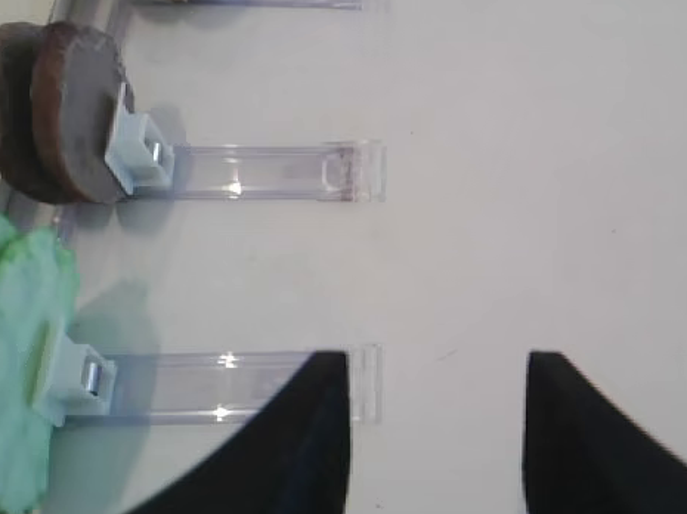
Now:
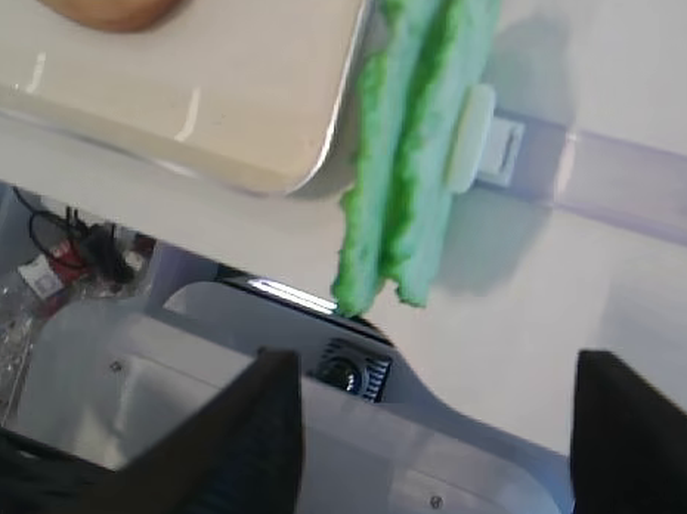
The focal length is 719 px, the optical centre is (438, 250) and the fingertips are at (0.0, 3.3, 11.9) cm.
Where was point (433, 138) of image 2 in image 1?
out of view
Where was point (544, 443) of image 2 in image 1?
out of view
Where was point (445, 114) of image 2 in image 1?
[11, 320]
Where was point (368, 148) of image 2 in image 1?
out of view
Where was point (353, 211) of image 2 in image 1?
out of view
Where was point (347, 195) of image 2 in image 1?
out of view
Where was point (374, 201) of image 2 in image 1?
out of view
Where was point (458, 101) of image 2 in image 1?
[33, 327]
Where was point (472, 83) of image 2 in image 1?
[48, 318]
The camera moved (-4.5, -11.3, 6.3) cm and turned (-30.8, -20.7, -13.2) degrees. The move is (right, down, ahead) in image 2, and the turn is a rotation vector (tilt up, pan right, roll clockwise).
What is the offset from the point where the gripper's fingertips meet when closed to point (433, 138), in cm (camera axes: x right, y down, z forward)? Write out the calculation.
Match in image 1: out of view, so can't triangulate
Depth by eye ≈ 20.5 cm
Right of the camera = (x − centre x) × depth / focal length = (433 − 438) × 20.5 / 719 = -0.1 cm
Down from the camera = (y − centre y) × depth / focal length = (138 − 250) × 20.5 / 719 = -3.2 cm
Offset = (right, down, depth) − fingertips = (-0.1, -3.2, 20.5) − (0.0, 3.3, 11.9) = (-0.1, -6.5, 8.6) cm
Between the fingers? no
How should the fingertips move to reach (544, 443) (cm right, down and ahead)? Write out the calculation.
Match in image 1: out of view, so can't triangulate
Depth by eye ≈ 30.0 cm
Right of the camera = (x − centre x) × depth / focal length = (544 − 438) × 30.0 / 719 = 4.4 cm
Down from the camera = (y − centre y) × depth / focal length = (443 − 250) × 30.0 / 719 = 8.1 cm
Offset = (right, down, depth) − fingertips = (4.4, 8.1, 30.0) − (0.0, 3.3, 11.9) = (4.4, 4.8, 18.1) cm
Between the fingers? no
